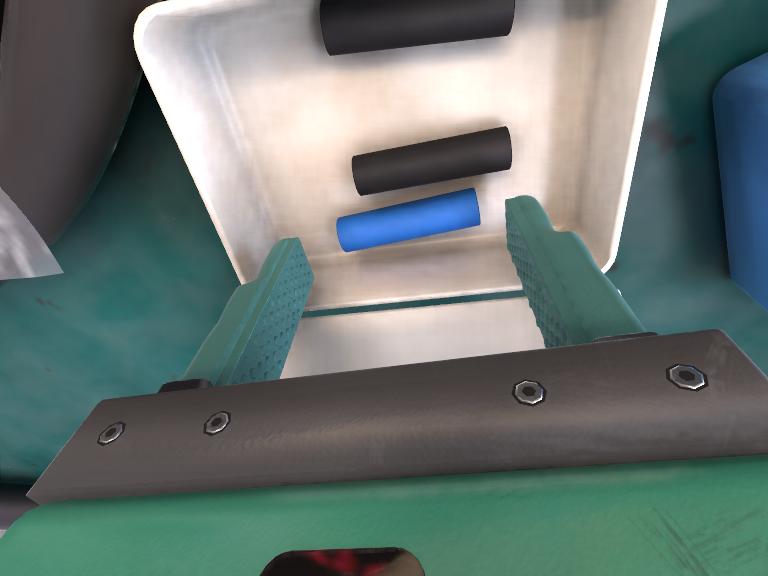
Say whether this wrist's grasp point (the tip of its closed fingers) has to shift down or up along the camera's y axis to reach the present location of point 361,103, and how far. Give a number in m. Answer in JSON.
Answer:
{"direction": "up", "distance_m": 0.053}

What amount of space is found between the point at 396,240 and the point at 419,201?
1.9cm

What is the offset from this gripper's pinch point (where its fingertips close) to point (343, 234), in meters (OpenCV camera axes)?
(-0.024, -0.005, 0.018)

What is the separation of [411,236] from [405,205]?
13mm

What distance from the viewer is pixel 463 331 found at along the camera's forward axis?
0.149 meters

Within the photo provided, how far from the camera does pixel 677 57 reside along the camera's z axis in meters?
0.141

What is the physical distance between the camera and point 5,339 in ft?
0.809

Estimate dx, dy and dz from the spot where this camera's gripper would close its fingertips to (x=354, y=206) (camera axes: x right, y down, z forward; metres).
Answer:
(-0.020, -0.019, 0.027)

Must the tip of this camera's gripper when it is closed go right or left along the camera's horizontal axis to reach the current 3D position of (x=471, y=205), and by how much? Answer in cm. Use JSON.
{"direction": "right", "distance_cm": 2.8}

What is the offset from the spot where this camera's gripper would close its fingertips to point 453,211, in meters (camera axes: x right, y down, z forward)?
(0.021, -0.013, 0.009)

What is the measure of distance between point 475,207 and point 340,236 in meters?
0.057

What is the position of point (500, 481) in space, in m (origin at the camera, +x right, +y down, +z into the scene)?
(0.014, 0.024, 0.048)

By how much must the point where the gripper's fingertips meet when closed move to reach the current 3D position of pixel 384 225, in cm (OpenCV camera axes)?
(-0.7, -0.8, 1.5)

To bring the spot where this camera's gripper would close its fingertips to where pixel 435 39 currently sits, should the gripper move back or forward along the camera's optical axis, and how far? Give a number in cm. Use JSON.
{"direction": "back", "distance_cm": 2.3}

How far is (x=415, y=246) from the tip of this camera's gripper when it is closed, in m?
0.037

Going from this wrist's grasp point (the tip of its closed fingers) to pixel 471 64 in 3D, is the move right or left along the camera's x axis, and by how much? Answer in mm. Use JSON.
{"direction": "right", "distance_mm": 25}

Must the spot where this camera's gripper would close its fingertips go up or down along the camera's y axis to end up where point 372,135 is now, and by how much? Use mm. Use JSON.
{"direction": "up", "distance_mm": 44}

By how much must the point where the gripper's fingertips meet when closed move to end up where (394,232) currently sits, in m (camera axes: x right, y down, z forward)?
(-0.003, -0.005, 0.015)

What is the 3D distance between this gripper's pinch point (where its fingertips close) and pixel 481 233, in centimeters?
4.9

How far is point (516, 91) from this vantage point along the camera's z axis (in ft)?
0.485
